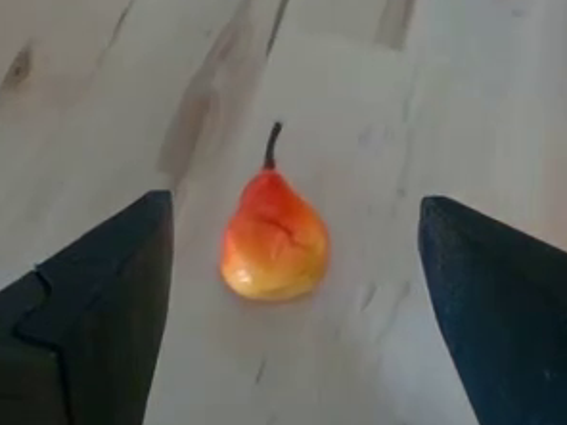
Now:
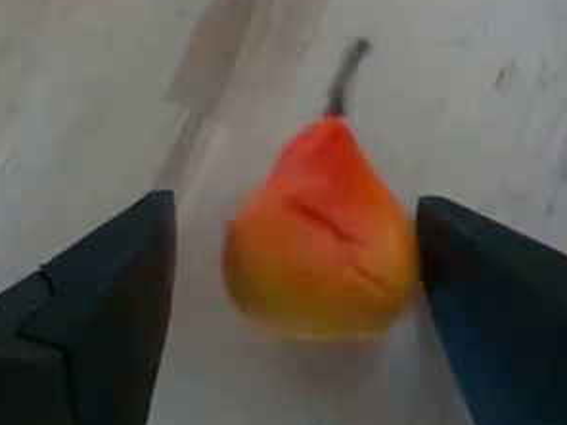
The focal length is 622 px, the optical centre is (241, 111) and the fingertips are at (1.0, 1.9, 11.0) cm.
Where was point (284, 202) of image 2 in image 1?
[255, 217]
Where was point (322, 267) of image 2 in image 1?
[279, 252]
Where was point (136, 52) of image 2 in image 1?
[134, 141]
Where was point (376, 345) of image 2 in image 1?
[311, 295]
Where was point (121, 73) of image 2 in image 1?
[125, 156]
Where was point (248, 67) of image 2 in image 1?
[206, 145]
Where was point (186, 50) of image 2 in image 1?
[166, 137]
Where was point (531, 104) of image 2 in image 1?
[380, 153]
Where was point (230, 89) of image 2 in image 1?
[195, 159]
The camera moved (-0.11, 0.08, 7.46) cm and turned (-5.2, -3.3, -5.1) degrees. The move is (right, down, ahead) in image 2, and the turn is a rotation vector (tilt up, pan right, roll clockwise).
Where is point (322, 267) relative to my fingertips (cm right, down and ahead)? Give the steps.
Same point in image 1: (279, 252)
Lens distortion: small
Without the rotation = (279, 252) rotated by (5.2, 3.3, 5.1) degrees = (304, 199)
Disparity in y = 199 - 267 = -68 px
Pixels from centre = 199 - 111 = 88 px
Depth = (focal length × move down - pixels from centre × move ahead) / disparity = (622 × 0.08 - 88 × 7.46) / (-68) = (49.76 - 656.48) / (-68) = -606.72 / (-68) = 8.9 cm
Right of the camera = (x - centre x) × depth / focal length = (322 - 241) × 8.9 / 622 = 1.2 cm
Down from the camera = (y - centre y) × depth / focal length = (267 - 111) × 8.9 / 622 = 2.2 cm
From the fingertips = (right, down, depth) - fingertips = (1.2, 2.2, 8.9) - (1.0, 1.9, 11.0) = (0.2, 0.3, -2.1) cm
If I closed now, would that point be between the fingertips? yes
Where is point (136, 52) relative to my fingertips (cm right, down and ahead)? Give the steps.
Same point in image 1: (134, 141)
Lens distortion: small
Without the rotation = (134, 141) rotated by (5.2, 3.3, 5.1) degrees = (171, 77)
Disparity in x = 171 - 136 = 35 px
Pixels from centre = 171 - 241 = -70 px
Depth = (focal length × move right - pixels from centre × move ahead) / disparity = (622 × (-0.11) - (-70) × 7.46) / 35 = (-68.42 - (-522.2)) / 35 = 453.78 / 35 = 13.0 cm
Right of the camera = (x - centre x) × depth / focal length = (136 - 241) × 13.0 / 622 = -2.2 cm
Down from the camera = (y - centre y) × depth / focal length = (52 - 111) × 13.0 / 622 = -1.2 cm
From the fingertips = (right, down, depth) - fingertips = (-2.2, -1.2, 13.0) - (1.0, 1.9, 11.0) = (-3.2, -3.1, 2.0) cm
If I closed now, would that point be between the fingertips? no
